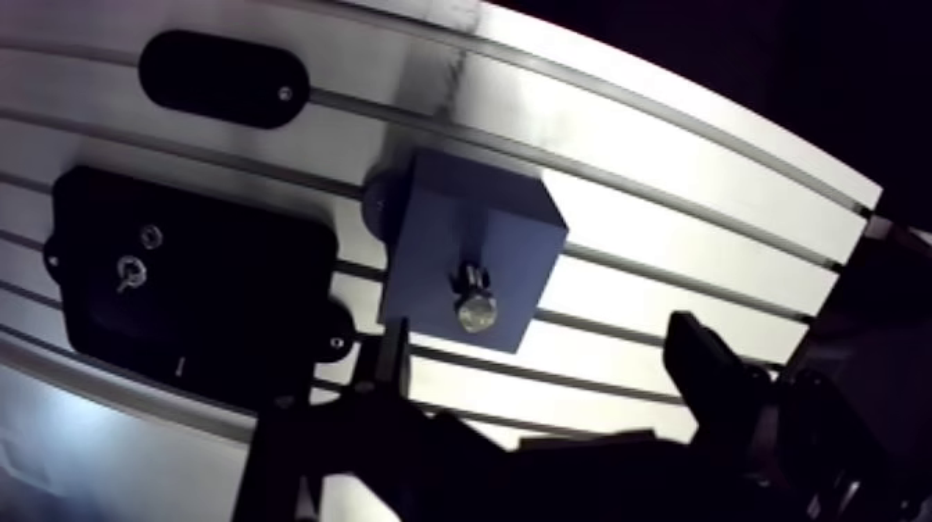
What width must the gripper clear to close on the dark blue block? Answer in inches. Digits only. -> 3
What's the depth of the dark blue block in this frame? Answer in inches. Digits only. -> 9
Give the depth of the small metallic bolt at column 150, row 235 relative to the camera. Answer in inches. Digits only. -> 12
